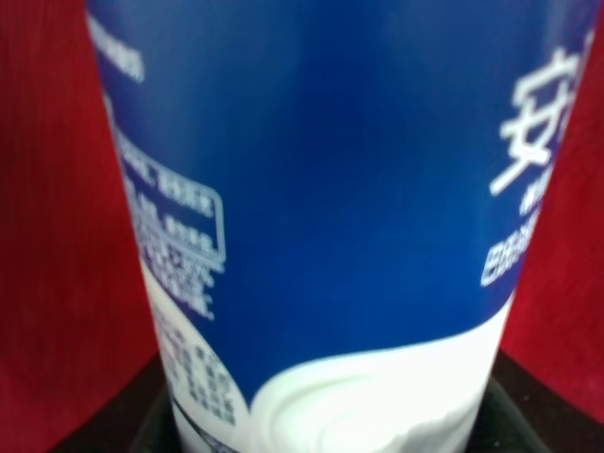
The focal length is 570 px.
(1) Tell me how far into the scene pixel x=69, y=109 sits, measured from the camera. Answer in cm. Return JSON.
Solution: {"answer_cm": 19.9}
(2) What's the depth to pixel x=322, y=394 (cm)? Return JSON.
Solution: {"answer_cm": 6.6}
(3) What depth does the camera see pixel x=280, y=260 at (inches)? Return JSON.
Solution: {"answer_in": 2.3}
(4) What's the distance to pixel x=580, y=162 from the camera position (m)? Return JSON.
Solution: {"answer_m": 0.231}
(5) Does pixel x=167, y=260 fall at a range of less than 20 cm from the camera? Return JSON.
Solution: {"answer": true}
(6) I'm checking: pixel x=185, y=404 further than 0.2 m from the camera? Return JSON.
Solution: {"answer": false}
